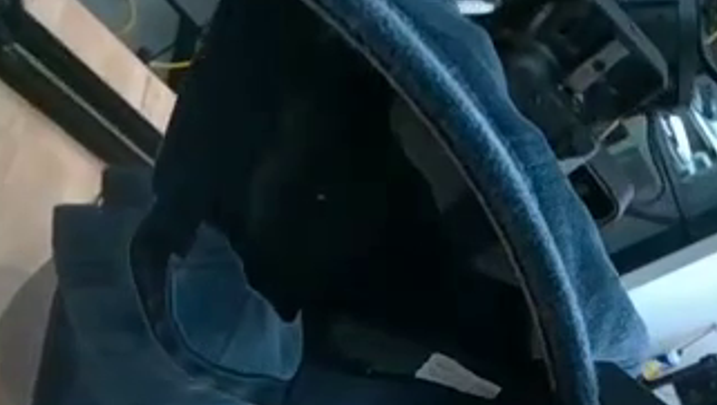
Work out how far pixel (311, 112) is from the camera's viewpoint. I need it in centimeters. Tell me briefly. Relative to the camera, pixel (311, 112) sits at a depth of 12.4cm.
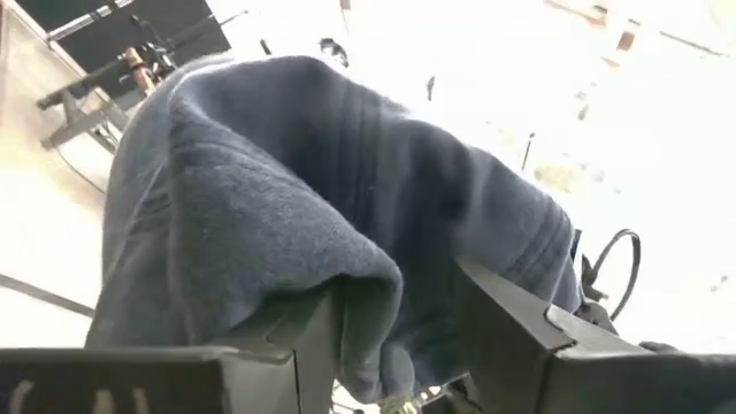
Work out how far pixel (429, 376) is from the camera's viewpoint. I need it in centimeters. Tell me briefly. Relative to the camera, pixel (429, 376) sits at a depth of 12.0cm.
